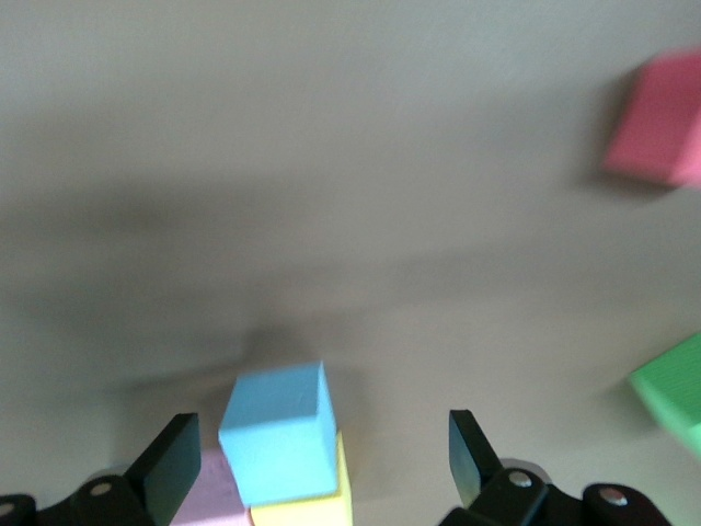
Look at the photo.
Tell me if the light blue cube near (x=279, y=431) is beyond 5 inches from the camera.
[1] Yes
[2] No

[1]

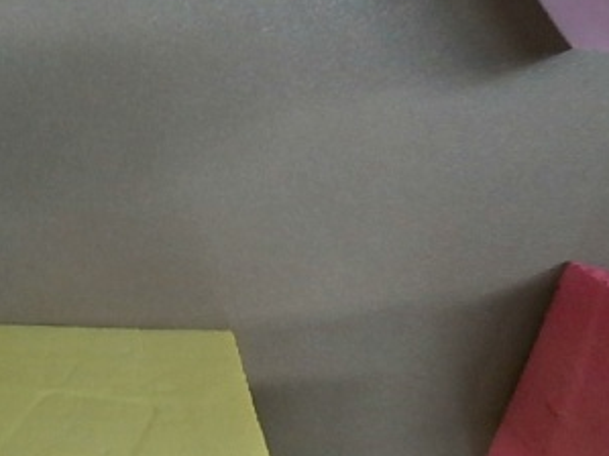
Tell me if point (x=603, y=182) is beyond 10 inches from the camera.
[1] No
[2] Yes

[1]

